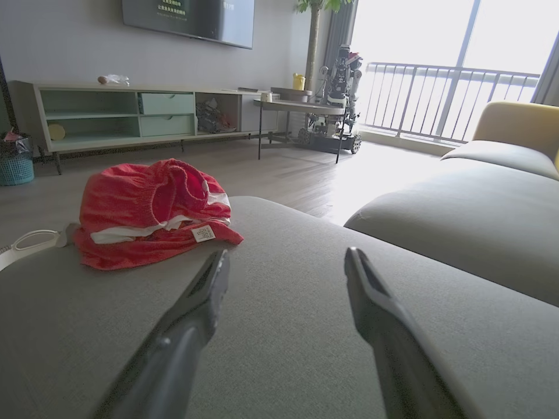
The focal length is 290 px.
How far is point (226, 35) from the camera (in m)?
2.603
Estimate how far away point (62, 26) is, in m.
1.743
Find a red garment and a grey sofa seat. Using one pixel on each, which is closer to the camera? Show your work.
Red garment: at (148, 202), depth ≈ 37.5 cm
Grey sofa seat: at (487, 217), depth ≈ 67.5 cm
Depths: 37.5 < 67.5
Closer: red garment
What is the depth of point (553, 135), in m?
2.070
